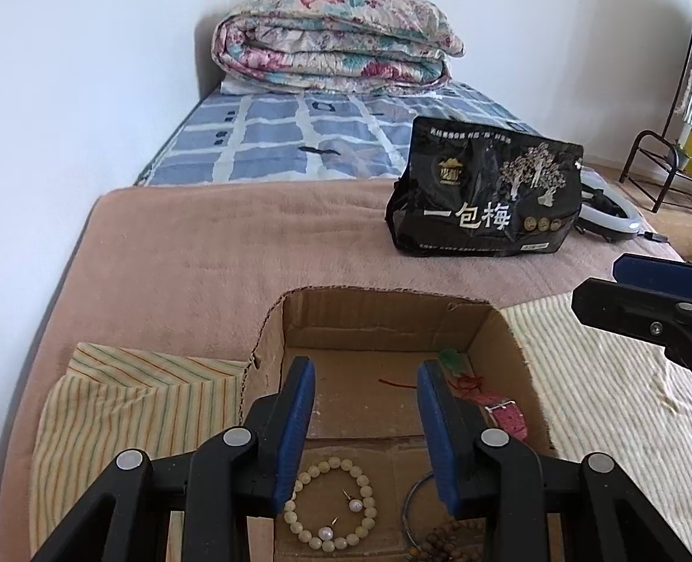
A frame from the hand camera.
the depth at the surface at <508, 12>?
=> About 118.3 centimetres from the camera.
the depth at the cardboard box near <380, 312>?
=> About 26.6 centimetres from the camera.
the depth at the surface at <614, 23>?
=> About 115.7 centimetres from the camera.
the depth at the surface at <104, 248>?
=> About 35.2 centimetres from the camera.
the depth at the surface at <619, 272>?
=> About 15.5 centimetres from the camera.
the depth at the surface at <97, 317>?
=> About 28.6 centimetres from the camera.
